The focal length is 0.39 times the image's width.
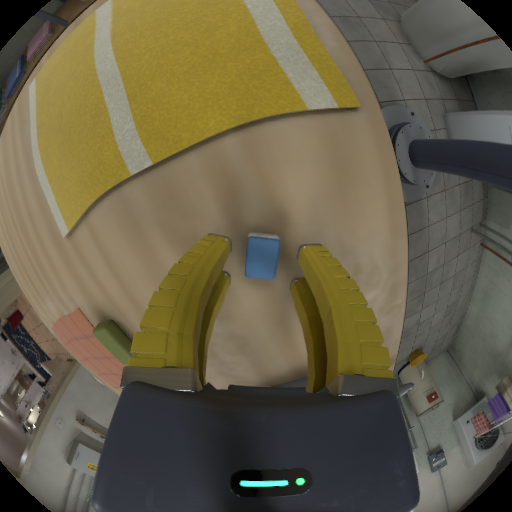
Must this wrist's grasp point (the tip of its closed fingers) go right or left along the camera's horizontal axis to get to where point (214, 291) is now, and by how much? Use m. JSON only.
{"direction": "left", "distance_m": 0.033}

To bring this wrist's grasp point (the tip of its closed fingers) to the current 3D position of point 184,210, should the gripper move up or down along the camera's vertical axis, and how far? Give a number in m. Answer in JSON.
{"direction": "up", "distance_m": 0.048}

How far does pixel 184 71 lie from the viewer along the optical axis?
3.93 inches

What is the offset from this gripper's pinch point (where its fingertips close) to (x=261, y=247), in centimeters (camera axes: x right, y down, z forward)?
(-0.1, -1.6, 0.5)

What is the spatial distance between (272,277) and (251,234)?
0.129 ft

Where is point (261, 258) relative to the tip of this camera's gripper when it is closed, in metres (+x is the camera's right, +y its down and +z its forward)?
(-0.001, -0.007, 0.009)

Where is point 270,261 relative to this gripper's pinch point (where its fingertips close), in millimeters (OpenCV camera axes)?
(6, -5, 10)

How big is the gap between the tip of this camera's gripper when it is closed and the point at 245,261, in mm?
20

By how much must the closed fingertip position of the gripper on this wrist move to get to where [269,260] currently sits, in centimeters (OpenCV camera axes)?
(0.6, -0.6, 0.9)

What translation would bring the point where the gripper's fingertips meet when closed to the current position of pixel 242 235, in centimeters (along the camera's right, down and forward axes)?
(-1.6, -2.6, 1.9)

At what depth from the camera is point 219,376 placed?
26.7 cm

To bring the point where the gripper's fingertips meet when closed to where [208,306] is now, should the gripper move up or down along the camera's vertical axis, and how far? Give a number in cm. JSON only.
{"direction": "down", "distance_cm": 2.3}

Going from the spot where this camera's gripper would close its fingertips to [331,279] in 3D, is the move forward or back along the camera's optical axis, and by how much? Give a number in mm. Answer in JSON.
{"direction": "back", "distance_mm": 44}

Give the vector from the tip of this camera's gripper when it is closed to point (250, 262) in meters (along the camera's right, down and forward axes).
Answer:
(-0.009, -0.004, 0.011)

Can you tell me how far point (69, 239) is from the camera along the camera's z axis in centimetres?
17.0

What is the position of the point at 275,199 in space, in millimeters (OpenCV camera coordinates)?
(15, -45, 151)

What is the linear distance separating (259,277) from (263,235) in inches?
1.37

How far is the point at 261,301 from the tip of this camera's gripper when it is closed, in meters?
0.061

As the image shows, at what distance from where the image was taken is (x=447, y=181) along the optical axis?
0.790 m

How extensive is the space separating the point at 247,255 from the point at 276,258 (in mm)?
23
